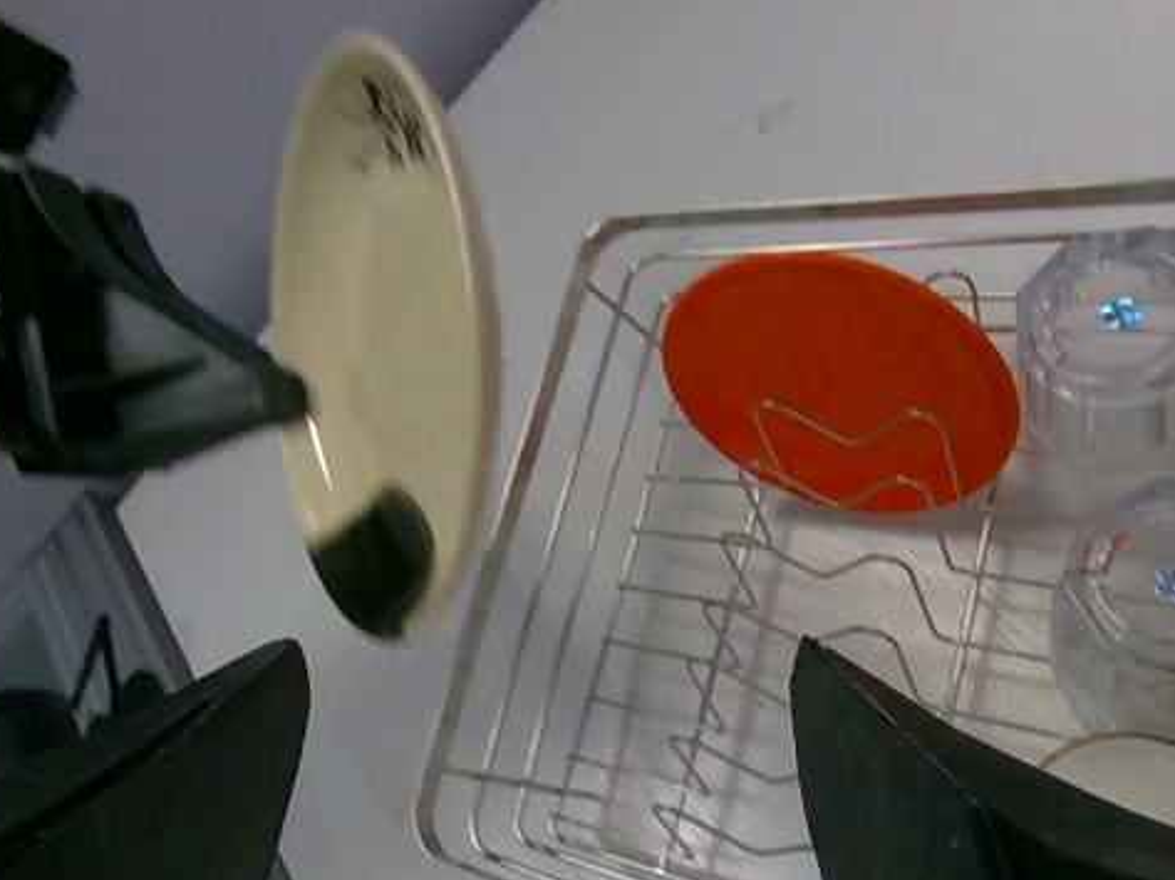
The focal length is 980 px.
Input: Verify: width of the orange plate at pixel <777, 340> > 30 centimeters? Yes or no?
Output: no
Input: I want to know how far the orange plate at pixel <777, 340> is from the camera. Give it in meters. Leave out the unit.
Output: 0.394
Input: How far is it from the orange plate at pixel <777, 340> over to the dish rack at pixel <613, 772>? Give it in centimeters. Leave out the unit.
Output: 23.2
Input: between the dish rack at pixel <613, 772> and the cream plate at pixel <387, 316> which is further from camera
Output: dish rack
